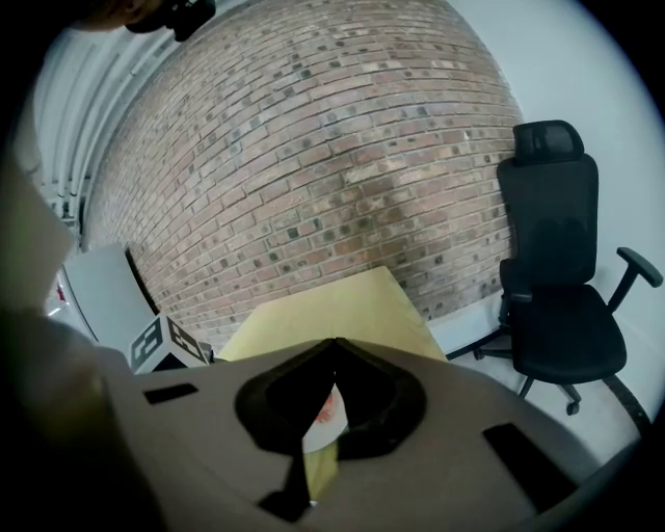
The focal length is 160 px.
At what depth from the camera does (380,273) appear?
548 millimetres

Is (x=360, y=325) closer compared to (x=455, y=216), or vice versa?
(x=360, y=325)

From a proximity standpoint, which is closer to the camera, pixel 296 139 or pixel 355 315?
pixel 355 315

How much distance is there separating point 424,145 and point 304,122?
449 millimetres

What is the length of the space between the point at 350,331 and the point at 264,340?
269 millimetres

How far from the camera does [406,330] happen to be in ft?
0.912

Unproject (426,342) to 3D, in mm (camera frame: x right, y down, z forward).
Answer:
(163, 143, 234)

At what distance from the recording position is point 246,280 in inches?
26.59

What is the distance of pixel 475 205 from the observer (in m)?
0.507

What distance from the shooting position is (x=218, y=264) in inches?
25.88

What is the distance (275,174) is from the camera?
52.0 cm

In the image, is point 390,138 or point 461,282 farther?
point 461,282

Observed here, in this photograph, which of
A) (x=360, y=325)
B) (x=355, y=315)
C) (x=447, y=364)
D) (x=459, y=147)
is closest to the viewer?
(x=447, y=364)

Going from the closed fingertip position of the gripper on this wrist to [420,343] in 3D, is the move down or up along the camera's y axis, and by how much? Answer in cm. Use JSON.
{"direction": "down", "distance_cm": 9.3}

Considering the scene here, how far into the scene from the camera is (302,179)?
0.526 m

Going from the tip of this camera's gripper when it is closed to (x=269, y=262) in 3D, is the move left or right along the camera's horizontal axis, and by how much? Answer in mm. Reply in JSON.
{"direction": "left", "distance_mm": 267}

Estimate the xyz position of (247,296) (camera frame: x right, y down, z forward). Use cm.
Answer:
(-42.5, 17.5, 70.6)

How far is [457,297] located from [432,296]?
0.509 ft

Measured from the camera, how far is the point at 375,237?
583 millimetres

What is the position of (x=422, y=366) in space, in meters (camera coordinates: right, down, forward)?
(0.044, 0.053, 0.063)

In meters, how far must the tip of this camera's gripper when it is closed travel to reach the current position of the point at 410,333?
0.240

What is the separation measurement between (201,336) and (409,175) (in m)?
1.536

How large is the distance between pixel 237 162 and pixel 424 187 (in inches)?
28.91

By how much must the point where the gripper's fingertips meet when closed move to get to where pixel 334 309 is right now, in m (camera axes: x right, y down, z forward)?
(0.008, 0.090, 0.348)

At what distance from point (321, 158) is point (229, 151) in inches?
15.43

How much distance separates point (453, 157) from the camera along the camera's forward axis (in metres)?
0.456

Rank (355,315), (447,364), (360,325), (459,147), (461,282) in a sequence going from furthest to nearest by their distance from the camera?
1. (461,282)
2. (459,147)
3. (355,315)
4. (360,325)
5. (447,364)
